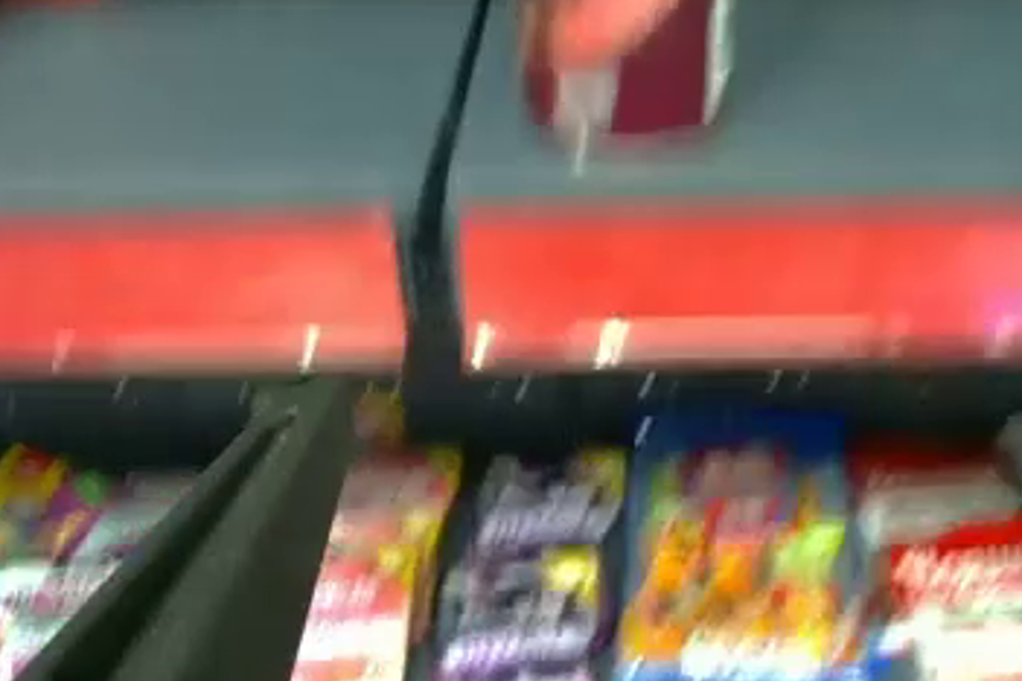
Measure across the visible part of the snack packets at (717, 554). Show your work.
Actual size ≈ 15.4 cm
Opposite edges: (630, 552), (860, 559)
Apparent size = √((860 − 630)² + (559 − 552)²) = 230 px
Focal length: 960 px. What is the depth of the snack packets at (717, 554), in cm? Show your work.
Distance = focal length × actual size / apparent size = 960 × 15.4 / 230 = 64.3 cm
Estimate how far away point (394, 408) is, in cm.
73.2
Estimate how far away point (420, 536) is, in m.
0.66
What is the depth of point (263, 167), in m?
0.28
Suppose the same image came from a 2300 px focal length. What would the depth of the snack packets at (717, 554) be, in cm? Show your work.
Distance = focal length × actual size / apparent size = 2300 × 15.4 / 230 = 154.0 cm
